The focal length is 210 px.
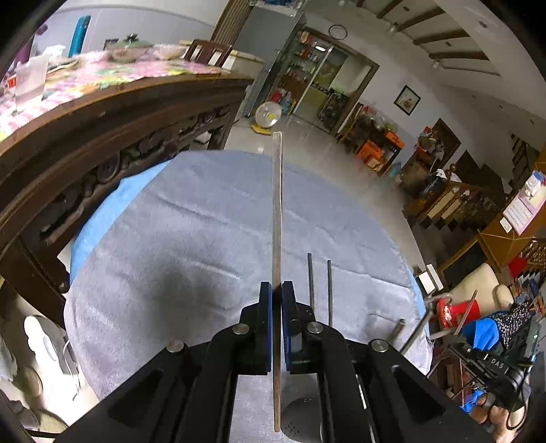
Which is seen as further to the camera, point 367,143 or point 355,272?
point 367,143

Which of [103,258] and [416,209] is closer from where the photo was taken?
[103,258]

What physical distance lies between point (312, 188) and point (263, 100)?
2.889 meters

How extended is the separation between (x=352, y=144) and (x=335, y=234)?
407.1 centimetres

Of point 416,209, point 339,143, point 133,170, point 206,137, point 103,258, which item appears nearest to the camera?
point 103,258

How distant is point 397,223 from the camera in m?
2.518

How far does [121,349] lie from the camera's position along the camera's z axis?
0.183 m

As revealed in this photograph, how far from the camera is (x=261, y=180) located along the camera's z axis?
0.550m

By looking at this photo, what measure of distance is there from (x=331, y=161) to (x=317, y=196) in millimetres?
2539

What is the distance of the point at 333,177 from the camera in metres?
2.455

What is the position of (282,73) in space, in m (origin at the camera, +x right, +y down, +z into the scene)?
(0.158, -2.787, 2.839)

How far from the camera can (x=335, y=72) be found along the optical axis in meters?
3.401

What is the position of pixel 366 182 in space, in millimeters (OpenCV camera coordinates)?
(1467, -811, 2996)

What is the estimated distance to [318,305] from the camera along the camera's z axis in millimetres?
366

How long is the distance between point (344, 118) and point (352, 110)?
0.870ft

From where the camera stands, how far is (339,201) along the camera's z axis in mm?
677

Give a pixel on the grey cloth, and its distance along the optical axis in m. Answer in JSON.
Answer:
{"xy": [191, 239], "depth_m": 0.342}

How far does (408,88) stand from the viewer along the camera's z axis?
2.903 meters
